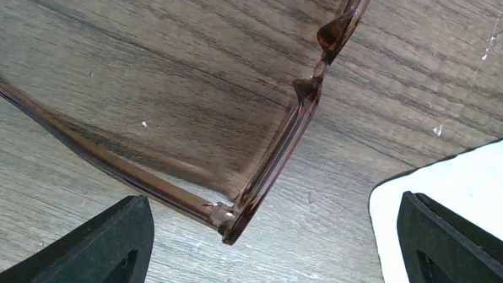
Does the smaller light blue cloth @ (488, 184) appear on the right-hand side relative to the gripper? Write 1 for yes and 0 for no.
1
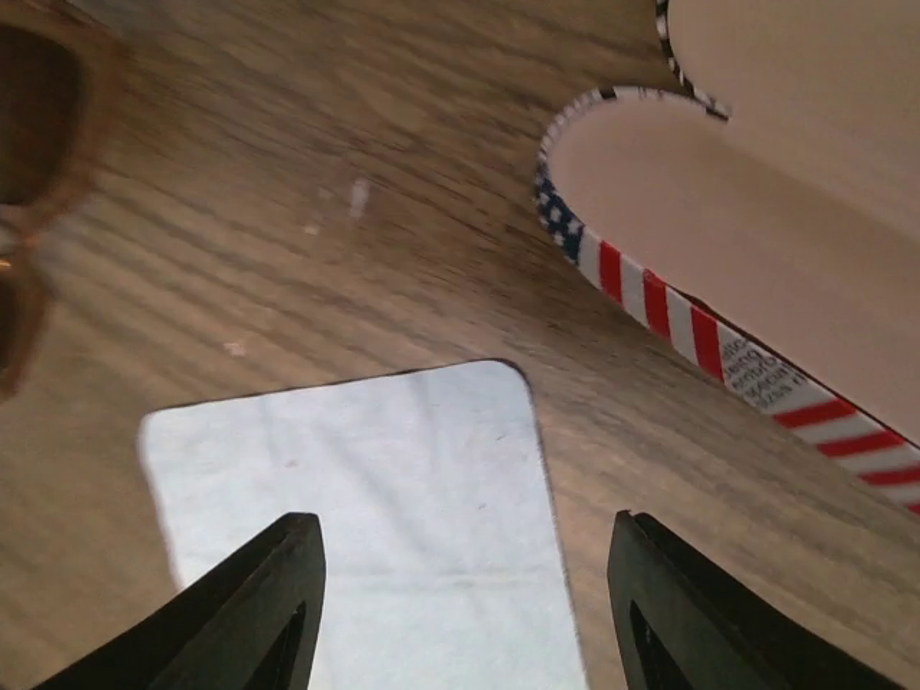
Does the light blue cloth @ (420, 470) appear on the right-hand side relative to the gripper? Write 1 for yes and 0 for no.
0
